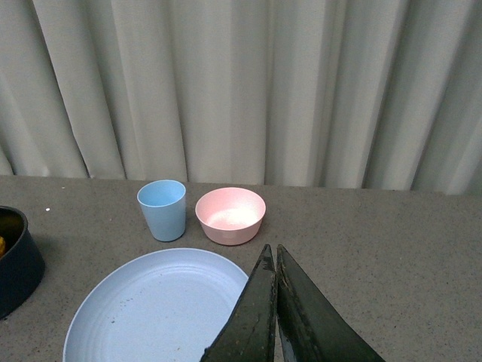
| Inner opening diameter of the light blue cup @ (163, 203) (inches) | 2.8 inches |
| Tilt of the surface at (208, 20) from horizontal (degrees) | 87° |
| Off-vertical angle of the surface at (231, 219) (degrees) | 79° |
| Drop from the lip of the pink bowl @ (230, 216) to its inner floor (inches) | 1.8 inches |
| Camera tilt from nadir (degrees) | 59° |
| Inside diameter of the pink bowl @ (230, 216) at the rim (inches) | 4.5 inches |
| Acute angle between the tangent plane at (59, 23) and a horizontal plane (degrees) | 88° |
